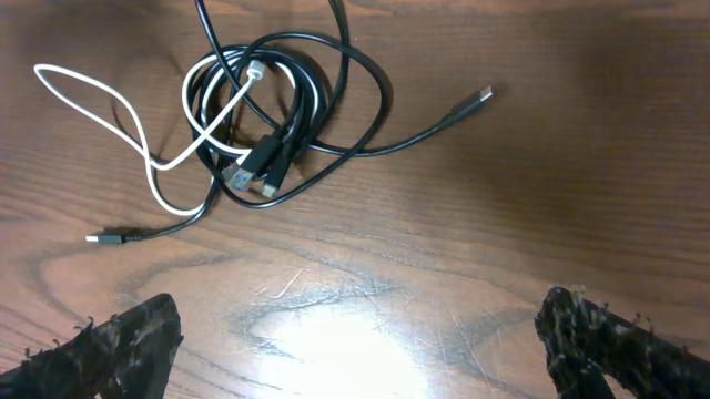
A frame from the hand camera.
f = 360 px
the depth at the point at x=610, y=40 (centimetres)? Reply in plain English.
About 21.2 centimeters.
Of the point at x=332, y=318 and the point at x=28, y=324, which lies nearer to the camera? Reply in plain English.
the point at x=332, y=318
Estimate the camera's range to the point at x=113, y=48. Report lengths in centimetres. Reply in plain English.
I'd say 29.5 centimeters.
How much distance separates the camera from the point at x=489, y=379 (centimetres)? Reply in plain English.
Depth: 20.5 centimeters.
How far away from the viewer does the point at x=247, y=51 sit (centimetres)? Reply in plain English.
About 24.7 centimeters from the camera.
I need to know: is the point at x=140, y=169 over 60 centimeters from the camera? Yes or no?
No
